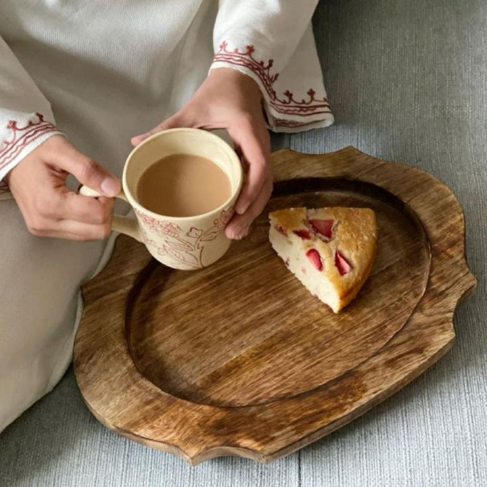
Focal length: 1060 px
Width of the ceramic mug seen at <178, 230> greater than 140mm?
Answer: No.
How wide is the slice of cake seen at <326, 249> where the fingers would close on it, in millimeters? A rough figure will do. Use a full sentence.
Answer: The estimated width of the slice of cake seen at <326, 249> is 72mm.
